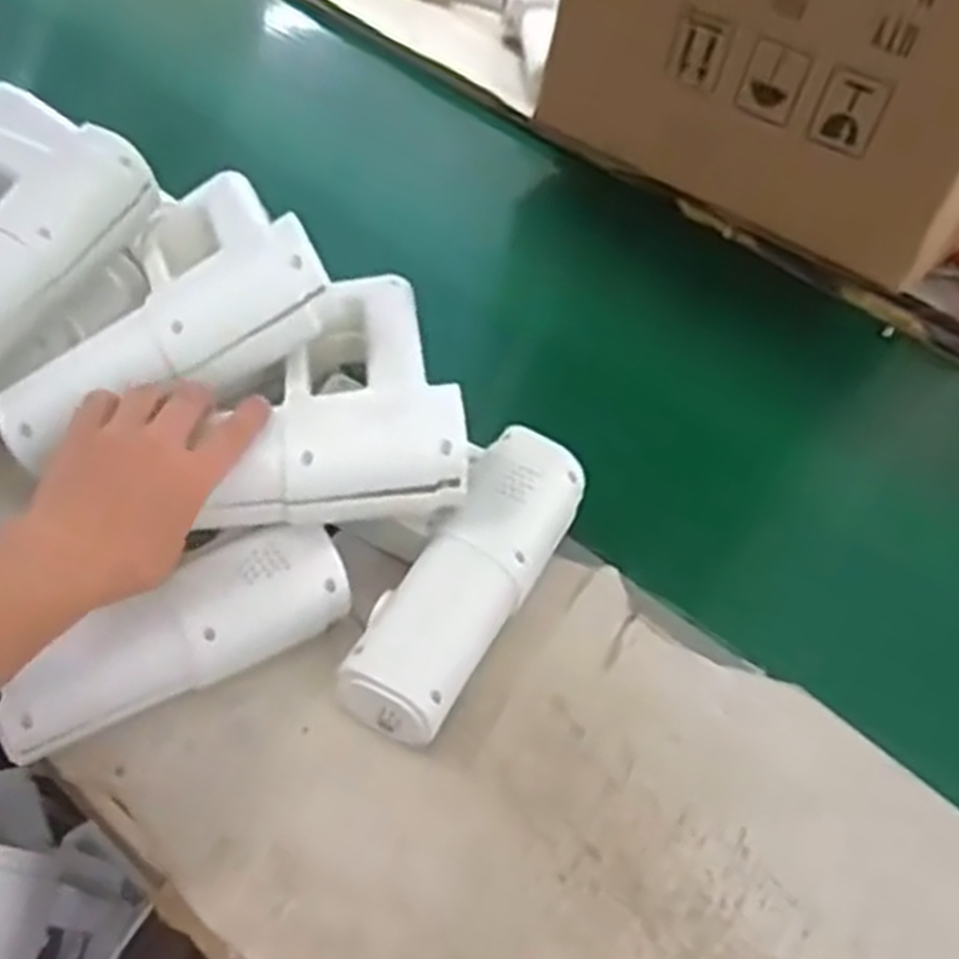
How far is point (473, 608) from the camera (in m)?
0.57
